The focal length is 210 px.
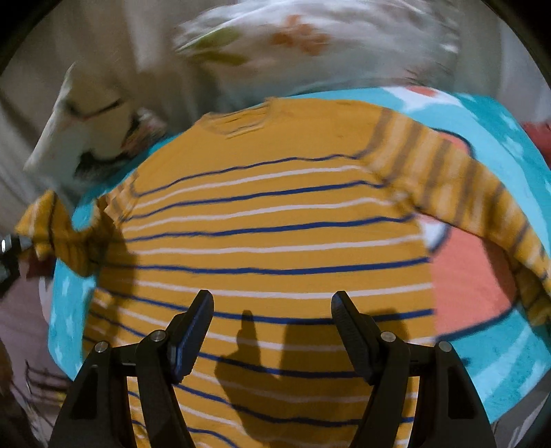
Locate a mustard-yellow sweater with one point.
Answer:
[275, 220]

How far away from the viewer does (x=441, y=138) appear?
0.490 feet

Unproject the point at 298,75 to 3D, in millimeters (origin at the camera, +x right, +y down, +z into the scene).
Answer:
(38, -251, 263)

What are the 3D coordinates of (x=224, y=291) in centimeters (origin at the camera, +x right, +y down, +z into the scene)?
(-3.9, 4.2, 15.7)

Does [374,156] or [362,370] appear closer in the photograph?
[362,370]

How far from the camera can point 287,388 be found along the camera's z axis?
115 millimetres

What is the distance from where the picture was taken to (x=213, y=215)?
19.2 centimetres

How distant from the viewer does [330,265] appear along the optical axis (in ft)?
0.475

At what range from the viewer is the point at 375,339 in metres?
0.066

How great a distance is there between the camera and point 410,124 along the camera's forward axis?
169 mm

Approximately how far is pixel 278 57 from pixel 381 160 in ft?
0.732

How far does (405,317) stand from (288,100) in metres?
0.276

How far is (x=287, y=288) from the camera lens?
0.146 metres

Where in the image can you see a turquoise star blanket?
[509,137]

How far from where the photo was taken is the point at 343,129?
198 millimetres

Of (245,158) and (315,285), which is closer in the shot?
(315,285)

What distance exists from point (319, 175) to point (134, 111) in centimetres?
37.5

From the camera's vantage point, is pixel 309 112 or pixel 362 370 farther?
pixel 309 112

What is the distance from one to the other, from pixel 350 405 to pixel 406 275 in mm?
98
